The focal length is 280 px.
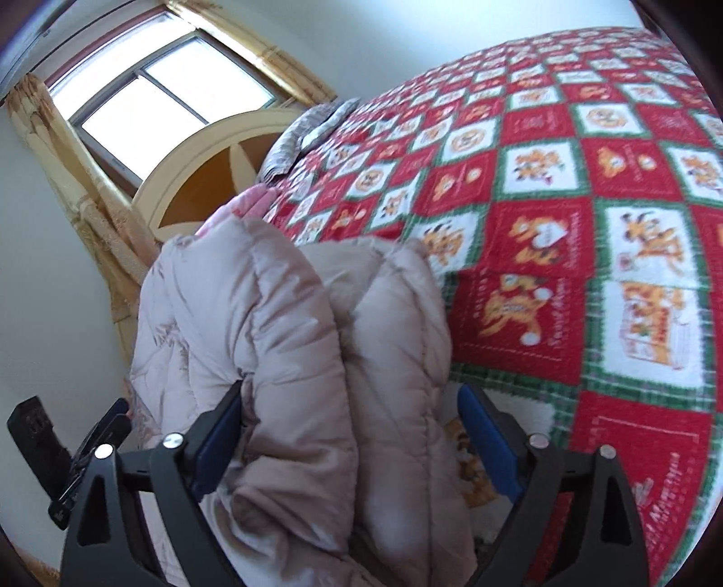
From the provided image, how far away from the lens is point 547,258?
0.145 m

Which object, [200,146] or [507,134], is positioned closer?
[507,134]

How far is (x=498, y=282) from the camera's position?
167 millimetres

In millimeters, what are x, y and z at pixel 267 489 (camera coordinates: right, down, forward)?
(-28, 58, 72)

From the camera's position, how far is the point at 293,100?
1.405 metres

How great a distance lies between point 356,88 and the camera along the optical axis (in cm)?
172.3

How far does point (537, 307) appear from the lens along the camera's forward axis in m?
0.139

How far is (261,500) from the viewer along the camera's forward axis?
6.8cm

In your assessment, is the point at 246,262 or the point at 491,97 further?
the point at 491,97

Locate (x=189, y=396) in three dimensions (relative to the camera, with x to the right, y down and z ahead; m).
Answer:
(-0.103, 0.055, 0.145)

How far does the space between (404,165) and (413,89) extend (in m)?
0.600

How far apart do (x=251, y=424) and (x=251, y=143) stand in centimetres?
158.1

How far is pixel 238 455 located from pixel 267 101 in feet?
6.750

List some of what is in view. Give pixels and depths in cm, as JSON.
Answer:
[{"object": "headboard", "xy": [203, 176], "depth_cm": 111.3}, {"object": "jacket", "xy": [293, 361], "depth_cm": 10.2}]

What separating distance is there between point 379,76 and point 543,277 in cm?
225.0

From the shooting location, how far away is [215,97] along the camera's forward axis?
3.930 ft

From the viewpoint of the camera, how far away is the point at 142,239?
3.103ft

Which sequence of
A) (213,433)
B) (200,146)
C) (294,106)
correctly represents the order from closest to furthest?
(213,433), (200,146), (294,106)
